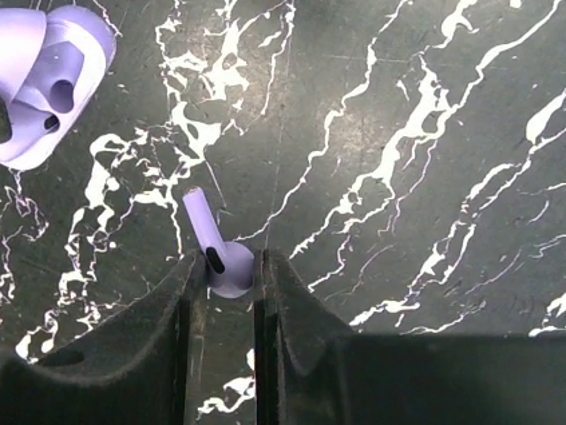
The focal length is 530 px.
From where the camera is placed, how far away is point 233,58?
0.256 meters

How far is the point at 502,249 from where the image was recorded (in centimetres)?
31.0

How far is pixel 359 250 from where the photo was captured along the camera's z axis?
31.4 centimetres

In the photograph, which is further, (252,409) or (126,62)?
(252,409)

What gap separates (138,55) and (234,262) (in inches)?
6.19

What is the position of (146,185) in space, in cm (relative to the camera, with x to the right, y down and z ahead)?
(-7.8, -1.6, 29.6)

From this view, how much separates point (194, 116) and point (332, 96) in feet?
0.236

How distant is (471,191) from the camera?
0.954 feet

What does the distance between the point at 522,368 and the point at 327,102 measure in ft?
0.793

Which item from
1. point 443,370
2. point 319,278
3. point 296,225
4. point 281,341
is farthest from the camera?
point 319,278

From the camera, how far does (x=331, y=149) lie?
280 mm

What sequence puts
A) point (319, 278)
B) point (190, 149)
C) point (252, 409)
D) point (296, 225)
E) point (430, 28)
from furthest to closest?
point (252, 409) > point (319, 278) > point (296, 225) > point (190, 149) > point (430, 28)

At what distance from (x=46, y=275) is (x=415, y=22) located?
0.267m

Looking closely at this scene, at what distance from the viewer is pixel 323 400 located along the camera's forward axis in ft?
0.138

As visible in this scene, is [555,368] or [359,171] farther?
[359,171]

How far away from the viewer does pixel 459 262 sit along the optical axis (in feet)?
1.038

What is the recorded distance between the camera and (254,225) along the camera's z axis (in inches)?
12.12

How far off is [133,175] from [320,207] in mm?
107

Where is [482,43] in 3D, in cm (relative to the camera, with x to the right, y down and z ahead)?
(9.4, -8.0, 24.8)

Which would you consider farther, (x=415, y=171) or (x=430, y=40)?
(x=415, y=171)

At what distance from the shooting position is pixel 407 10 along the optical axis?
0.241 metres

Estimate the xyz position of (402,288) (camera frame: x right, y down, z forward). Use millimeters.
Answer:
(73, 46, 328)

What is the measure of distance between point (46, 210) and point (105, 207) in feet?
0.121
